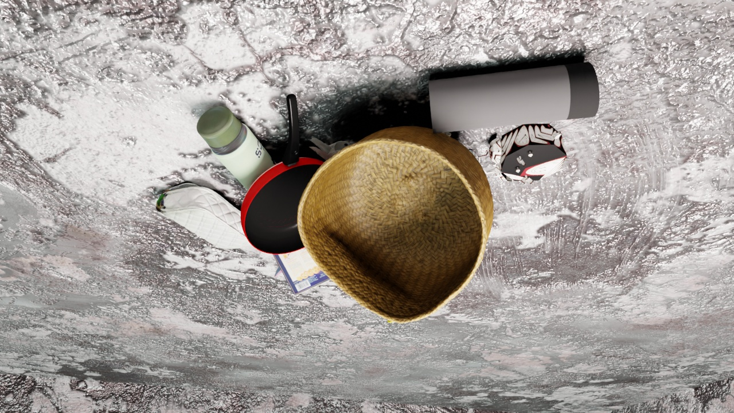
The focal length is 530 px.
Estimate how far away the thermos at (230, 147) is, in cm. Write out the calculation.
Opposite edges: (204, 112), (261, 174)
True size across the view ~ 15.3 cm
Size in the image = sqrt((261 - 204)**2 + (174 - 112)**2) = 84 px
Depth = focal length * true size / size in the image = 530 * 15.3 / 84 = 96.5 cm
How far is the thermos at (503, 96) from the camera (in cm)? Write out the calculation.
Opposite edges: (430, 107), (599, 88)
True size across the view ~ 26.0 cm
Size in the image = sqrt((599 - 430)**2 + (107 - 88)**2) = 170 px
Depth = focal length * true size / size in the image = 530 * 26.0 / 170 = 81.1 cm
